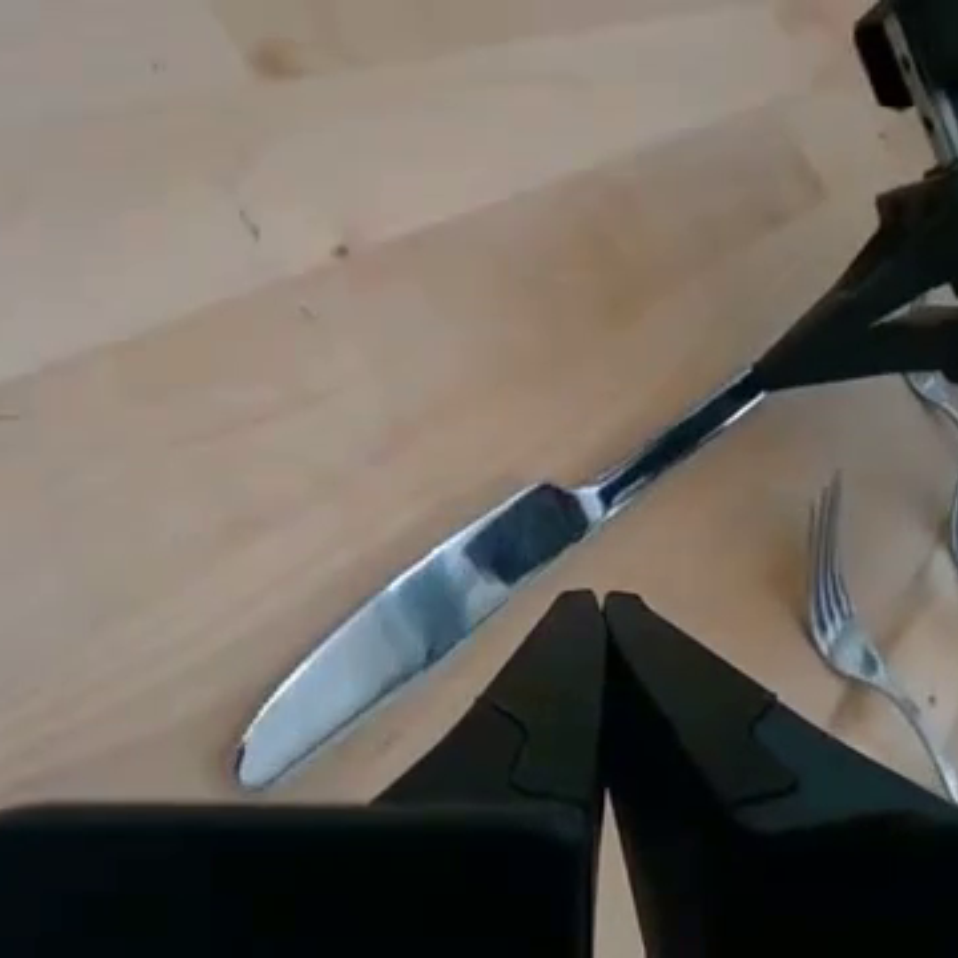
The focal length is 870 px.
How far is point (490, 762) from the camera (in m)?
0.064
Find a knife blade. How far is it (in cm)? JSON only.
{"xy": [429, 626], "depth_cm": 19.5}
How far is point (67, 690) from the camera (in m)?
0.148
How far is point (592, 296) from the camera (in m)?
0.262
